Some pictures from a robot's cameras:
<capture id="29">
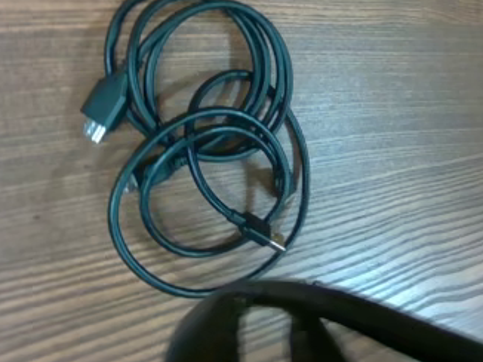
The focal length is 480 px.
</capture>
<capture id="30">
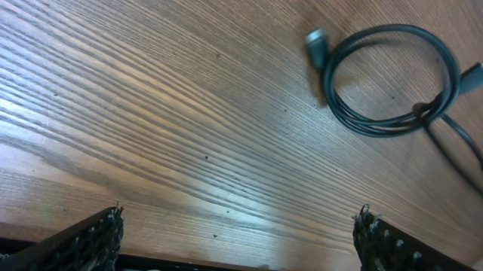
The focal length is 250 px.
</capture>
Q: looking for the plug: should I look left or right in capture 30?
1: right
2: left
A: 1: right
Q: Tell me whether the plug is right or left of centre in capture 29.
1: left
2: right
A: 1: left
